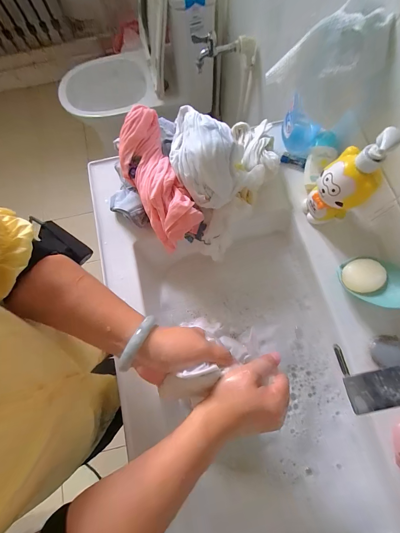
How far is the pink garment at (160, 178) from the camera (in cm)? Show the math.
Endpoints: (126, 115), (182, 239)
Actual size ~ 23.7 cm
Apparent size = sqrt((182 - 126)**2 + (239 - 115)**2) = 136 px
Focal length ~ 240 px
Depth = focal length * actual size / apparent size = 240 * 23.7 / 136 = 41.8 cm
